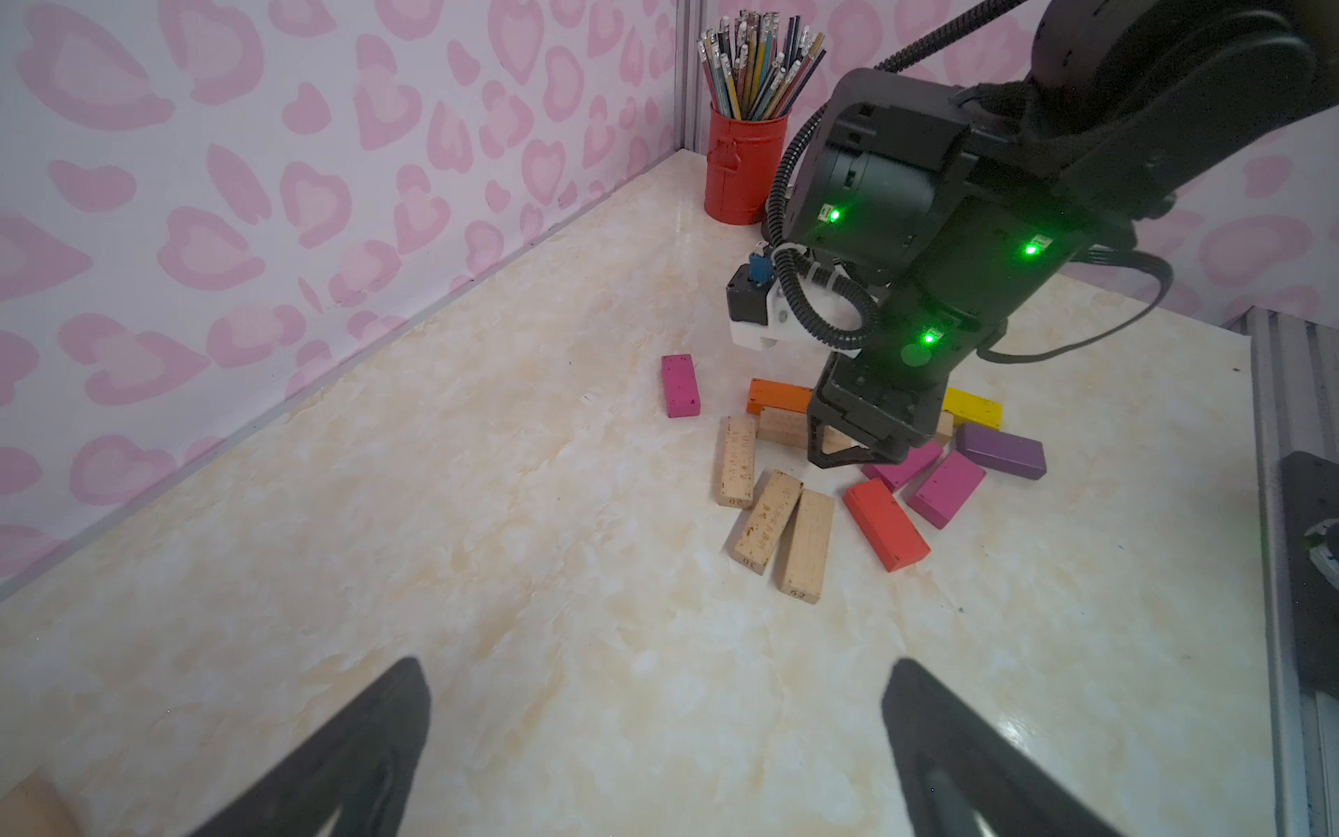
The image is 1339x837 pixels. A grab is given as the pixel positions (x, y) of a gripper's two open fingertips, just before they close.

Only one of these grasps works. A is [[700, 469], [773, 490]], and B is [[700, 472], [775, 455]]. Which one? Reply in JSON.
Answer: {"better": "B", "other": "blocked"}

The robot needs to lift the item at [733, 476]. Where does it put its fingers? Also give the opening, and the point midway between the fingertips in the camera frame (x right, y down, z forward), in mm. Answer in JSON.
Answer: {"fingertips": [[710, 459], [764, 467]], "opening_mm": 45, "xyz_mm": [66, 37, 384]}

